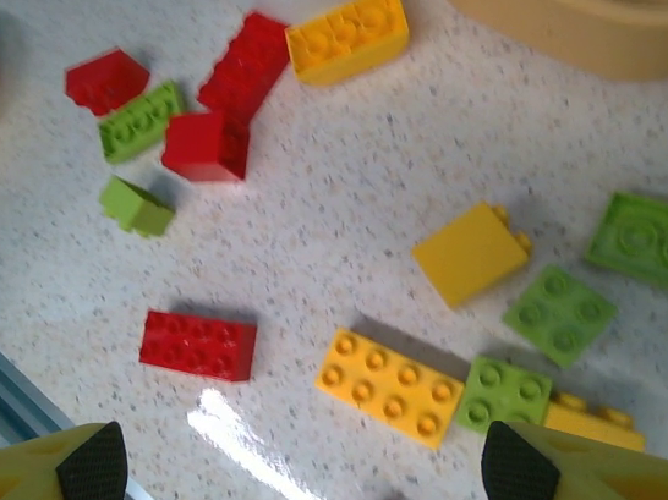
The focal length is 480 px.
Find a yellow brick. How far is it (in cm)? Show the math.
Pixel: (390, 386)
Edges: (326, 359), (450, 417)
Apparent span = √((450 - 326)² + (417 - 359)²) = 137 px
Actual span ≈ 6.1 cm
Depth = focal length × actual span / apparent span = 480 × 6.1 / 137 = 21.4 cm
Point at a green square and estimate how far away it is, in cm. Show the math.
Pixel: (559, 313)
Edges: (535, 345), (584, 284)
Apparent span = √((584 - 535)² + (345 - 284)²) = 78 px
Actual span ≈ 3.2 cm
Depth = focal length × actual span / apparent span = 480 × 3.2 / 78 = 19.7 cm
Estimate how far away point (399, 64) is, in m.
0.263
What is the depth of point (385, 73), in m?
0.265
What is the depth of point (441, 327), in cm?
23.3
